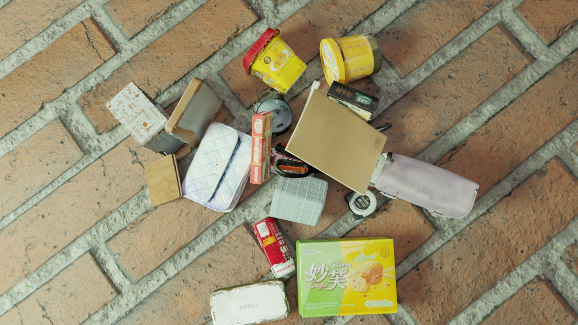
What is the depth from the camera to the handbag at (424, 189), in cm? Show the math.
Edges: (375, 166), (473, 205)
Actual size across the line of sight ≈ 22.7 cm
Apparent size = √((473 − 375)² + (205 − 166)²) = 105 px
Focal length ≈ 410 px
Depth = focal length × actual size / apparent size = 410 × 22.7 / 105 = 88.6 cm
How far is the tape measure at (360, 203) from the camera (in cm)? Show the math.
Edges: (349, 208), (375, 196)
Actual size across the line of sight ≈ 6.6 cm
Apparent size = √((375 − 349)² + (208 − 196)²) = 29 px
Depth = focal length × actual size / apparent size = 410 × 6.6 / 29 = 93.3 cm
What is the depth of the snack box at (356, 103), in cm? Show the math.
Edges: (329, 87), (375, 111)
Actual size across the line of sight ≈ 11.7 cm
Apparent size = √((375 − 329)² + (111 − 87)²) = 52 px
Depth = focal length × actual size / apparent size = 410 × 11.7 / 52 = 92.2 cm
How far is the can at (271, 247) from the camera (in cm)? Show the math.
Edges: (262, 220), (287, 274)
Actual size across the line of sight ≈ 13.6 cm
Apparent size = √((287 − 262)² + (274 − 220)²) = 60 px
Depth = focal length × actual size / apparent size = 410 × 13.6 / 60 = 92.9 cm
